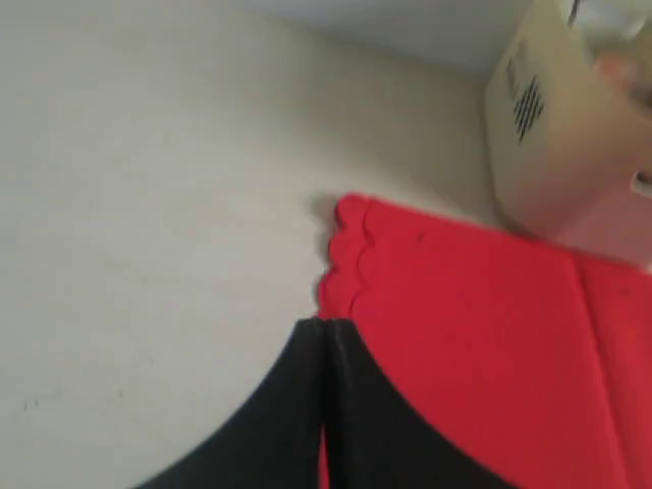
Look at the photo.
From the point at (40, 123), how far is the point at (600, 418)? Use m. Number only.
0.433
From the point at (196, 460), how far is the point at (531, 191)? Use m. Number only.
0.358
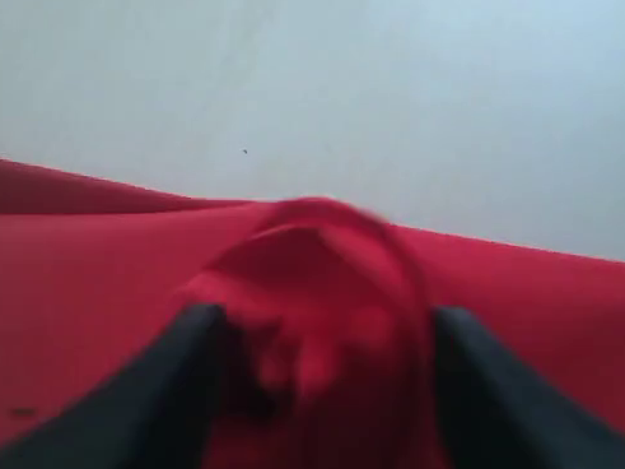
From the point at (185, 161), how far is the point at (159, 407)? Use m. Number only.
0.163
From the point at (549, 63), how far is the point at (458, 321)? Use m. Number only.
0.160
